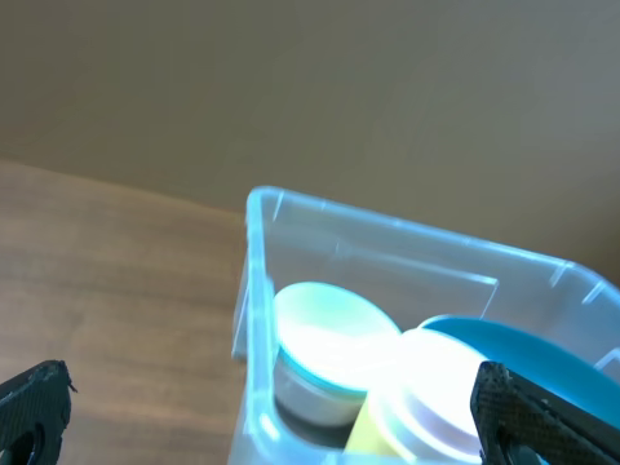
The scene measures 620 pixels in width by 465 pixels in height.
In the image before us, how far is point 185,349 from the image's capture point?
363 millimetres

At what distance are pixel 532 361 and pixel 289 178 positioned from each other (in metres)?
0.373

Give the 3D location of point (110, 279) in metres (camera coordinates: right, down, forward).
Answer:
(-0.203, 0.048, 0.408)

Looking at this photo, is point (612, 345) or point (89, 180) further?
point (89, 180)

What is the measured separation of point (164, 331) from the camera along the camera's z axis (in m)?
0.373

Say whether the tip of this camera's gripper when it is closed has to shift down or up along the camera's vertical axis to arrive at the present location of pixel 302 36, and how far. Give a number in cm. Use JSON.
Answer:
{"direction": "up", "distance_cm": 27.5}

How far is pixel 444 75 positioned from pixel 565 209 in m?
0.321

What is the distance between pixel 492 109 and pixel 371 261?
1.066ft

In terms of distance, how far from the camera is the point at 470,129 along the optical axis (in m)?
0.616

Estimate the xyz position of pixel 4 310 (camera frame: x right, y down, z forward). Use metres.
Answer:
(-0.258, 0.066, 0.330)

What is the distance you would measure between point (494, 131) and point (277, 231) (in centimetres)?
39.2

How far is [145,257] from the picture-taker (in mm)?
461

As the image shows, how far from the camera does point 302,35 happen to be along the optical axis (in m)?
0.516

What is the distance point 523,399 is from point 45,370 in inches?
3.71

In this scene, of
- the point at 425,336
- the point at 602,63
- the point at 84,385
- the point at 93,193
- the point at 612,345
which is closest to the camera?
the point at 425,336

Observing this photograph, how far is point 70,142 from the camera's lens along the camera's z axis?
546 millimetres

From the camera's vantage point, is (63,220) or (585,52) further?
(585,52)

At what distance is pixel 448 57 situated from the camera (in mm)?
557

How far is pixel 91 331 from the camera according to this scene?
343mm

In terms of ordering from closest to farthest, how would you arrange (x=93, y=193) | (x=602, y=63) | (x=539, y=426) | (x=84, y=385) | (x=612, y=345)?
1. (x=539, y=426)
2. (x=84, y=385)
3. (x=612, y=345)
4. (x=93, y=193)
5. (x=602, y=63)

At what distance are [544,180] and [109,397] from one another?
0.665 metres

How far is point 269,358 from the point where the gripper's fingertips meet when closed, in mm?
111

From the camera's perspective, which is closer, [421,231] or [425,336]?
[425,336]

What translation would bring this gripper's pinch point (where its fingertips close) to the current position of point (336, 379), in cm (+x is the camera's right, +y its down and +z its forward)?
(2.7, 7.0, 20.5)

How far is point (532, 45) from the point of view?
0.565 meters

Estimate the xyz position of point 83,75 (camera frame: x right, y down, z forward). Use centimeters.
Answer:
(-28.9, -20.0, 50.8)

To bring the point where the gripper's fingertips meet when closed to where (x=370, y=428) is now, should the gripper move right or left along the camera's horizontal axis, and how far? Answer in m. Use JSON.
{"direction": "right", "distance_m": 0.045}
